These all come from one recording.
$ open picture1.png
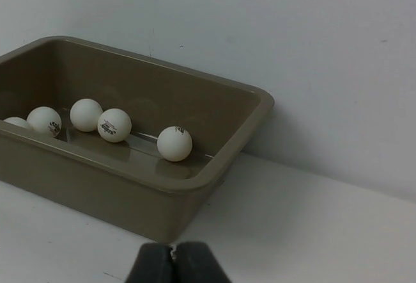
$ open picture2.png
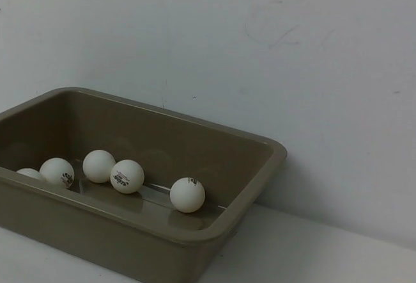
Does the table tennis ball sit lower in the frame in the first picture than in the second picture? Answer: No
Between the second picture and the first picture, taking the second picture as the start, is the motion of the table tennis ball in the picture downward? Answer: No
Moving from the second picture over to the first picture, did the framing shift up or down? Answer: Down
